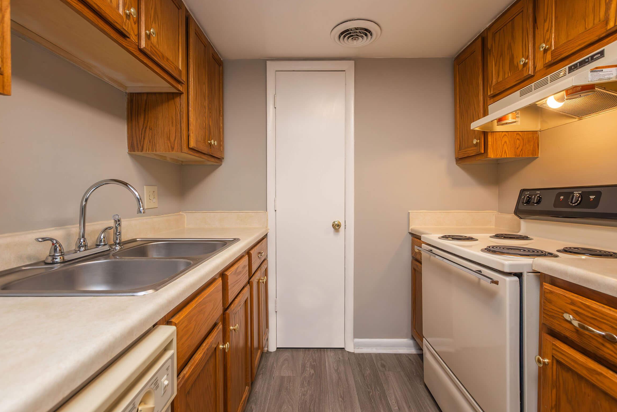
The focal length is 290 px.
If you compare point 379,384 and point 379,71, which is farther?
point 379,71

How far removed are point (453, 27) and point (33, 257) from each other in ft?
7.57

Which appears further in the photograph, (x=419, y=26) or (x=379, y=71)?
(x=379, y=71)

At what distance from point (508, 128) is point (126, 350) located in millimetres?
1874

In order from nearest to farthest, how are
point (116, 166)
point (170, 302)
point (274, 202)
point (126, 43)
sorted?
point (170, 302) → point (126, 43) → point (116, 166) → point (274, 202)

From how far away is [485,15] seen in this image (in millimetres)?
1634

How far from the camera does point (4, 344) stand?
0.43m

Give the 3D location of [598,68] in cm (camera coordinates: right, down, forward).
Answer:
(94, -45, 95)

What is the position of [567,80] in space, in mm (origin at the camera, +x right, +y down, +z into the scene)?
(892, -434, 1003)

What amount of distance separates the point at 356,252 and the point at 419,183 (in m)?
0.69

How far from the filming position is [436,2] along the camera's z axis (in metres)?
1.51

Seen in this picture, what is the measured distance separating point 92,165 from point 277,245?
1217mm

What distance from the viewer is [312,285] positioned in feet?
6.93

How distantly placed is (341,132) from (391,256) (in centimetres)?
97

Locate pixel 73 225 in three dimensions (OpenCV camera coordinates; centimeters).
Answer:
(-93, 8, 112)

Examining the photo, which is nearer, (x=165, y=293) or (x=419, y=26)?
(x=165, y=293)

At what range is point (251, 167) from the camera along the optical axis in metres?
2.11

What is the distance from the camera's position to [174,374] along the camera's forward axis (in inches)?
25.5

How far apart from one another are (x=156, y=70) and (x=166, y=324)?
3.46ft

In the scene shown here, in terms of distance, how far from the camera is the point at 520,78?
1.48 metres

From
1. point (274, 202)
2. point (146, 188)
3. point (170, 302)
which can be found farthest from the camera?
point (274, 202)

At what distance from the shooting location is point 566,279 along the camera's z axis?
34.8 inches

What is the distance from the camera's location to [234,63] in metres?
2.10
